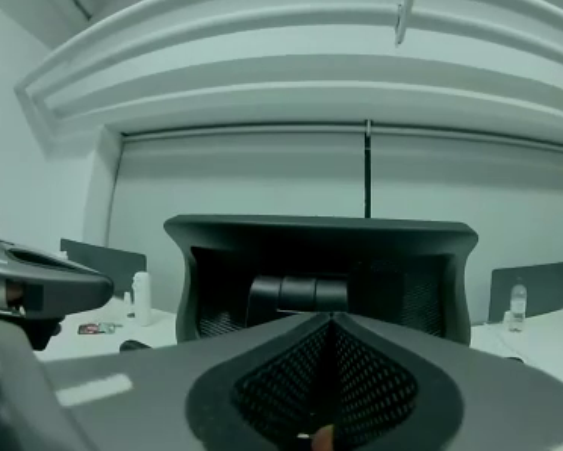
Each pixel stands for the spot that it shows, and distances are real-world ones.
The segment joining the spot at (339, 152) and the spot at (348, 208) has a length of 31.3 centimetres.
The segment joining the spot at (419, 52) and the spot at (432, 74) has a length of 13.0 centimetres.
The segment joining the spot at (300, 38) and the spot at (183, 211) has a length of 114.0 centimetres.
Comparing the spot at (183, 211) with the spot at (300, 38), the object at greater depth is the spot at (183, 211).
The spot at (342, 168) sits 115.3 centimetres from the camera.
